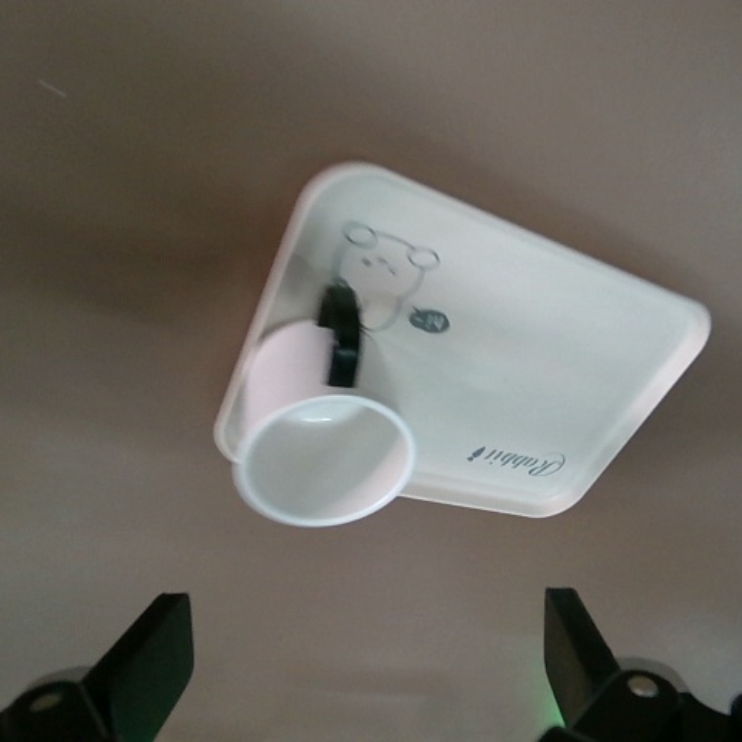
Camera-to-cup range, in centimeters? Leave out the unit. 38.4
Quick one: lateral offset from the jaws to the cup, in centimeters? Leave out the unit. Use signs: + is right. -4.2
